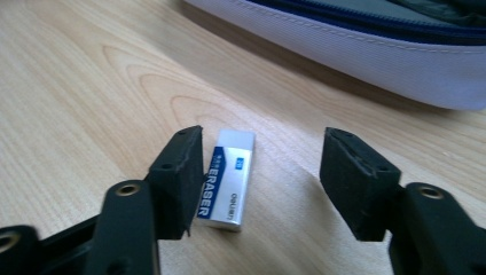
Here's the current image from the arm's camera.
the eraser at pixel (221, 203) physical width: 17mm
